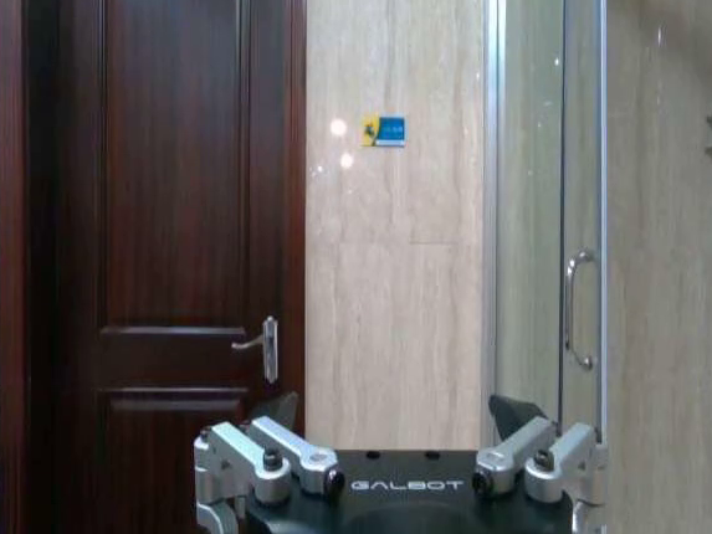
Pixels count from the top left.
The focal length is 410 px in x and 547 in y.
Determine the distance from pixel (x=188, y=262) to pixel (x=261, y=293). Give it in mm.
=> 225 millimeters
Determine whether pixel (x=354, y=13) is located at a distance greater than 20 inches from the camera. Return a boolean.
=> true
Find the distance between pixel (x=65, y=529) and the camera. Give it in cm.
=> 119.1 centimeters
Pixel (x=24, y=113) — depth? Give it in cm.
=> 110.6 centimeters
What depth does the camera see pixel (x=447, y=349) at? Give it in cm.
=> 112.6 centimeters
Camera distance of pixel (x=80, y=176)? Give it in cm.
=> 121.1 centimeters
